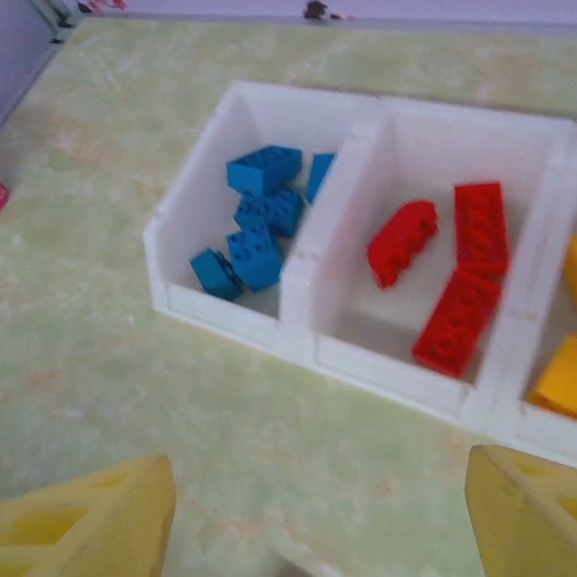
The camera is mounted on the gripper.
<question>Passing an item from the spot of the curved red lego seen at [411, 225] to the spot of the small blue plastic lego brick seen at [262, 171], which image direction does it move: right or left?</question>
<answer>left</answer>
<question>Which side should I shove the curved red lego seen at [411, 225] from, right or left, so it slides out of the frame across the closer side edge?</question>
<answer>left</answer>
